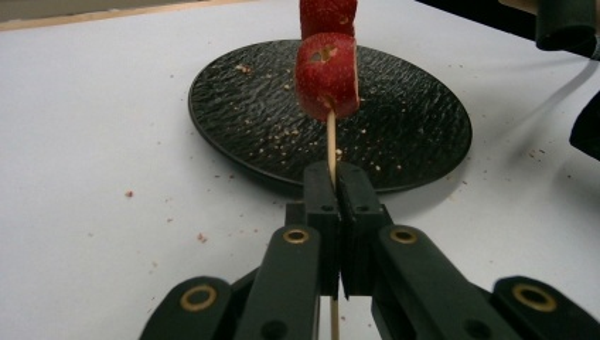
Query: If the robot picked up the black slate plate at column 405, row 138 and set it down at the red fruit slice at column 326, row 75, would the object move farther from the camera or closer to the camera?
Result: closer
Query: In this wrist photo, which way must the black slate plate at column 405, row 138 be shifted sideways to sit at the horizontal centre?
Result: left
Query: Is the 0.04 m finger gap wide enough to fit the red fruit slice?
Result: yes
